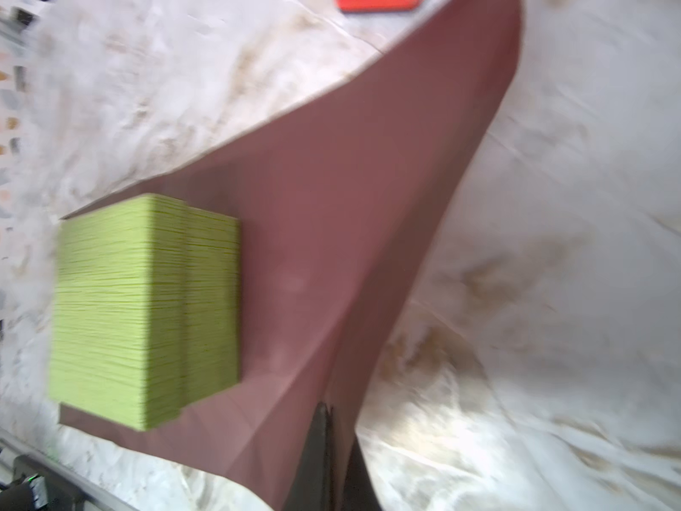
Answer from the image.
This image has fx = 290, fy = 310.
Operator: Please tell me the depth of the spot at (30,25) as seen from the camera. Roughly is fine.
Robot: Roughly 547 millimetres
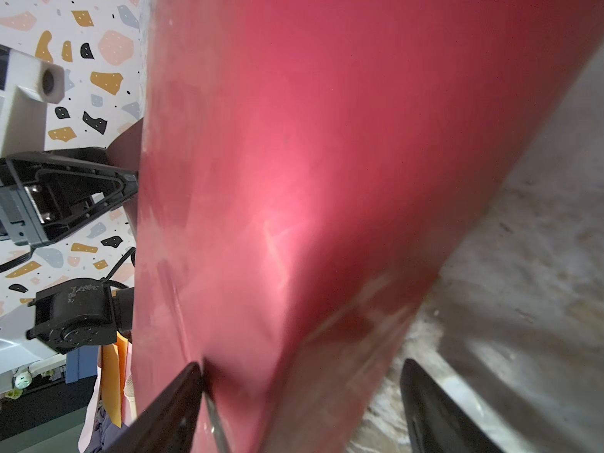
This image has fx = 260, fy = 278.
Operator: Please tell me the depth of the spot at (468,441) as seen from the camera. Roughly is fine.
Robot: Roughly 60 millimetres
